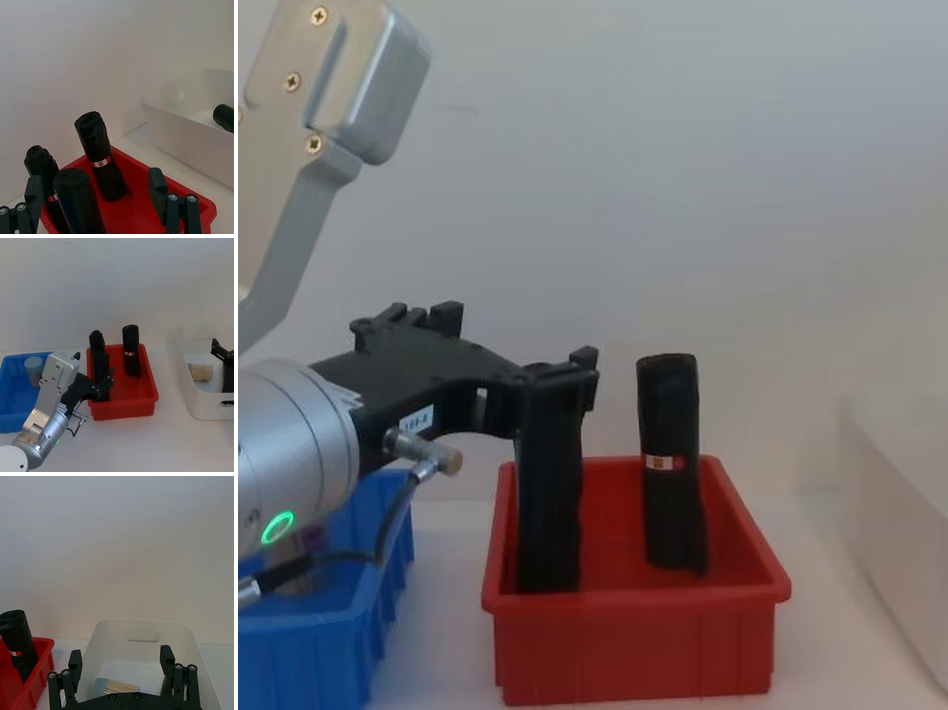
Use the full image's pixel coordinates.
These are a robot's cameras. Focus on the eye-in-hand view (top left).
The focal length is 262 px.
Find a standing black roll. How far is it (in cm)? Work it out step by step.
Pixel: (78, 203)
Opposite edges: (61, 208), (95, 197)
Apparent size = √((95 − 61)² + (208 − 197)²) = 36 px
Physical size ≈ 3.8 cm
Depth = focal length × physical size / apparent size = 262 × 3.8 / 36 = 27.7 cm
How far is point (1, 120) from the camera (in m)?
0.48
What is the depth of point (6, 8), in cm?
45.5
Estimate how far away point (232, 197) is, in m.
0.39
